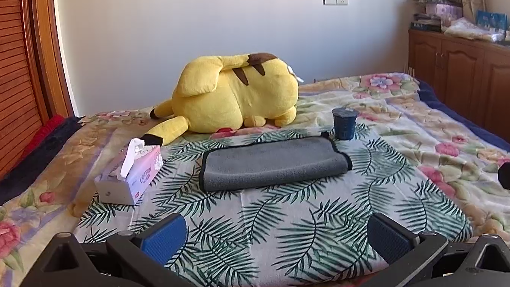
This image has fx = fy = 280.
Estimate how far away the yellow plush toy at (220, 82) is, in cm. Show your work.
Actual size: about 22.5 cm
Edge pixels: (216, 55), (227, 129)
Size in pixels = sqrt((227 - 216)^2 + (129 - 55)^2) = 75 px
Distance from the camera = focal length * actual size / size in pixels = 280 * 22.5 / 75 = 84.0 cm
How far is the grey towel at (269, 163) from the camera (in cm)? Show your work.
Actual size: about 28.7 cm
Edge pixels: (201, 172), (345, 154)
Size in pixels = sqrt((345 - 201)^2 + (172 - 154)^2) = 145 px
Distance from the camera = focal length * actual size / size in pixels = 280 * 28.7 / 145 = 55.4 cm
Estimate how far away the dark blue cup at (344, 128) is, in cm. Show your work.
Actual size: about 7.9 cm
Edge pixels: (344, 108), (344, 140)
Size in pixels = 140 - 108 = 32 px
Distance from the camera = focal length * actual size / size in pixels = 280 * 7.9 / 32 = 69.1 cm
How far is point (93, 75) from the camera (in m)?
1.617
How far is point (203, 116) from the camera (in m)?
0.775
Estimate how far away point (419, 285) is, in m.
0.062
